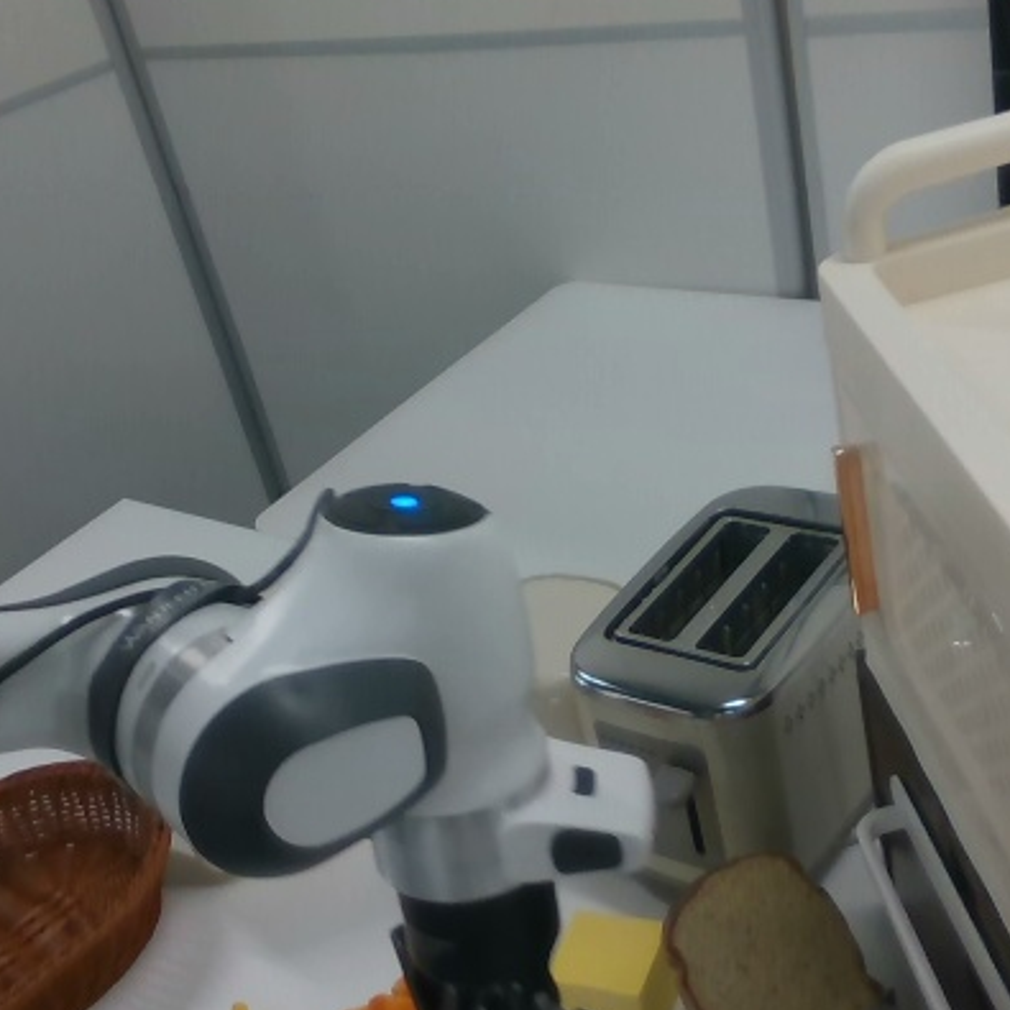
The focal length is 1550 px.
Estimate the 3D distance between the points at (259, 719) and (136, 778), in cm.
7.2
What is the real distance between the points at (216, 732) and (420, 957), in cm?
19.4
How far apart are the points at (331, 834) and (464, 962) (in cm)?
13.6
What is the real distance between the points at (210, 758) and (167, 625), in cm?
8.0
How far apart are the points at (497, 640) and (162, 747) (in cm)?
14.1
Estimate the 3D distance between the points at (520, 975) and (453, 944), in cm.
3.7
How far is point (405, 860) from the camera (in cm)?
68.1
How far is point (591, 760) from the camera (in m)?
0.71
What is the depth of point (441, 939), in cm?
70.5
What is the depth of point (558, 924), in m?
0.73
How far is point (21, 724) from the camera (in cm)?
65.4
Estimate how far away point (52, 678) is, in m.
0.66
